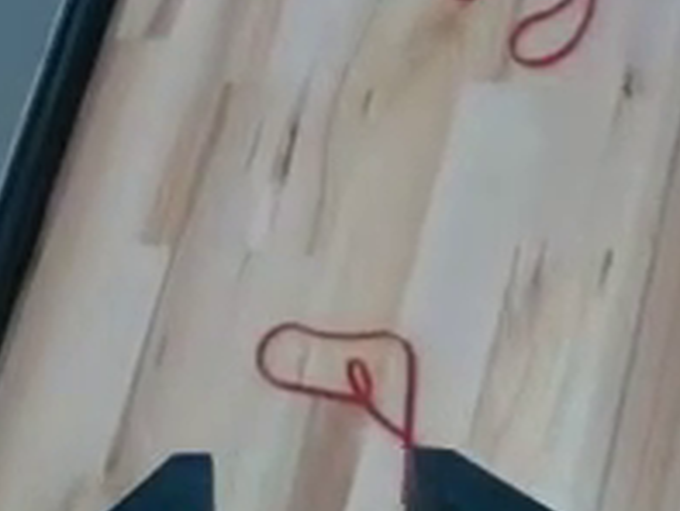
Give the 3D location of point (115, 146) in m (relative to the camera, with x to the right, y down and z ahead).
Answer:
(-0.121, -0.058, 0.593)

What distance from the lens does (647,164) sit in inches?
17.75

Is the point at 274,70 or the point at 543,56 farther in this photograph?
the point at 274,70

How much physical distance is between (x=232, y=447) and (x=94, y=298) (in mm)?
121

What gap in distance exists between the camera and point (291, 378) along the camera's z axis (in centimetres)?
49.1

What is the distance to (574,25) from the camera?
487 mm

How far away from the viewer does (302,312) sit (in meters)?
0.502

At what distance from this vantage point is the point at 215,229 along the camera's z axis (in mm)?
541

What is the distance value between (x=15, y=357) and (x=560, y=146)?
29.7 cm

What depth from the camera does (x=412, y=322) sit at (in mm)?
474

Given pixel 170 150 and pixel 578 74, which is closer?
pixel 578 74

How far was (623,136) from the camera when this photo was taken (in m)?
0.460

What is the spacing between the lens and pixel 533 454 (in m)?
0.431

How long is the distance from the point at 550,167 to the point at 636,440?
0.118m

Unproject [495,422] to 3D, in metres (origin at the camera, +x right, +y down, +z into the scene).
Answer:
(0.059, 0.065, 0.441)

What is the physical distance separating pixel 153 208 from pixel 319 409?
151 mm

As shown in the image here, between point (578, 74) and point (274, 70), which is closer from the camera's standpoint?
point (578, 74)

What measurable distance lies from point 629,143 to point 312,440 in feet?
0.578

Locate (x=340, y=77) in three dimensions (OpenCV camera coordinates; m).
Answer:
(-0.002, -0.084, 0.537)

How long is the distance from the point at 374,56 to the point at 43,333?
220 mm

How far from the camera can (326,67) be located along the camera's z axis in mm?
544
